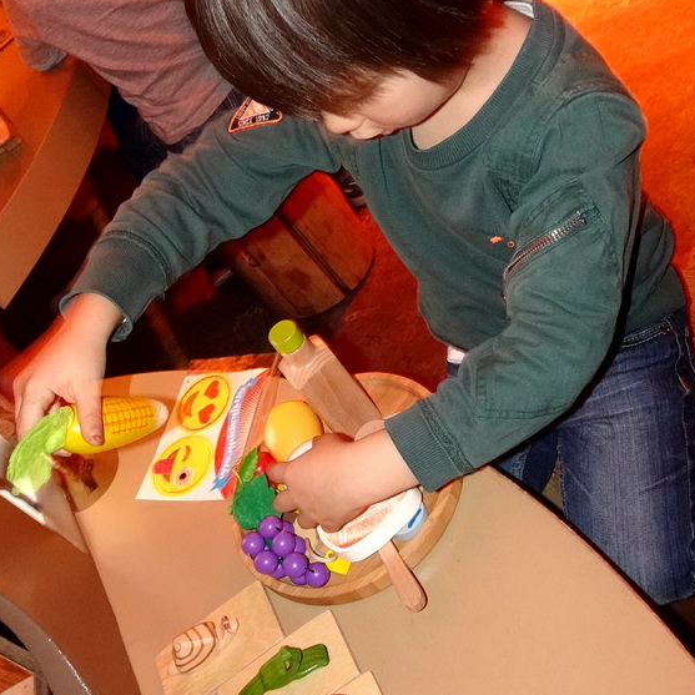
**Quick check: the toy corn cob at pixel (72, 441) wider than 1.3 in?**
Yes

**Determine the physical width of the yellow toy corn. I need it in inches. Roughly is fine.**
2

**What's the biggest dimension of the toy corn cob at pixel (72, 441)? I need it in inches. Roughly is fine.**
6

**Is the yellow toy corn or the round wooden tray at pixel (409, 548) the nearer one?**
round wooden tray

